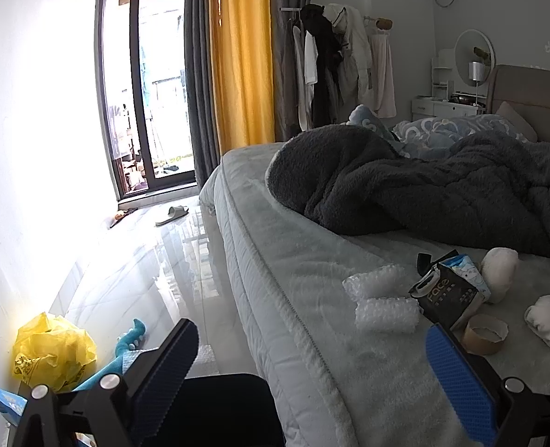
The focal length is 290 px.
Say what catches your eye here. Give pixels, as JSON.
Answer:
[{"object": "bin", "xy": [220, 437]}]

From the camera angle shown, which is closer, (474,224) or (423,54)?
(474,224)

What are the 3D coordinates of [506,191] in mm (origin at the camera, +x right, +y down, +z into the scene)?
(414, -68, 391)

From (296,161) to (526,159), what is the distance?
48.0 centimetres

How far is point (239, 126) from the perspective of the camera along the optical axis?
6.383ft

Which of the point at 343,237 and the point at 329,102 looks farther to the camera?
the point at 329,102

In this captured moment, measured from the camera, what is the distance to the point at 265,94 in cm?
192.7

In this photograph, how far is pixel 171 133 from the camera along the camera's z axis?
222.5 centimetres

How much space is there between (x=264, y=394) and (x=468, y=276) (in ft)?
1.17

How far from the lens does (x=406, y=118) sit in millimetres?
2348

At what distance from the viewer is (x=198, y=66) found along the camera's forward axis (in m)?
1.70

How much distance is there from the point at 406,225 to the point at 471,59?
8.122 feet

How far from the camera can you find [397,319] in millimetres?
238

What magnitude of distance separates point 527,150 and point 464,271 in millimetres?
382

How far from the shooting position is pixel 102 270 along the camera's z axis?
1.33m

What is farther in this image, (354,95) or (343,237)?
(354,95)

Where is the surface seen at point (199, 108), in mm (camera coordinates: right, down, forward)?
(-539, -793, 1821)

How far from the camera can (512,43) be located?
4.267ft
